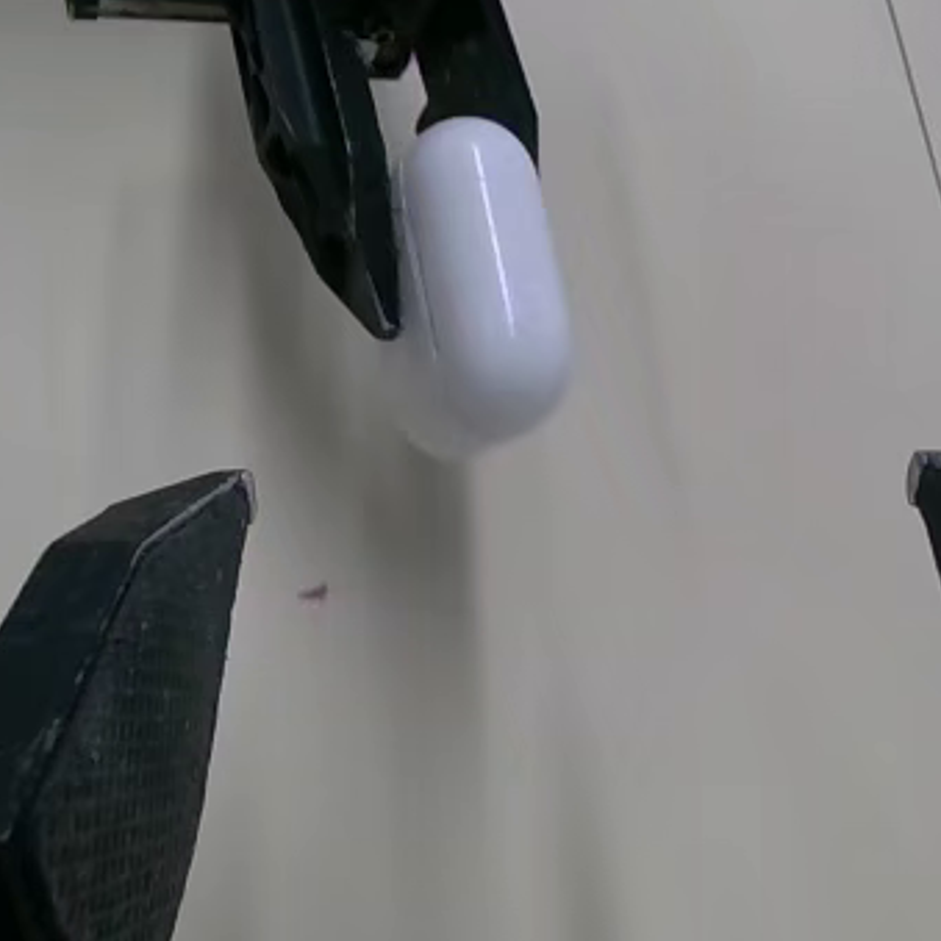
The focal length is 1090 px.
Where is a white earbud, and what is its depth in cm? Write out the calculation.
Location: (481, 356)
Endpoints: (401, 288), (562, 288)
Apparent span = 562 - 401 = 161 px
True span ~ 2.5 cm
Depth = focal length * true span / apparent span = 1090 * 2.5 / 161 = 16.9 cm
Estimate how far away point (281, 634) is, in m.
0.231
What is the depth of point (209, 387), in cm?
24.9
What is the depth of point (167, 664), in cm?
7.7
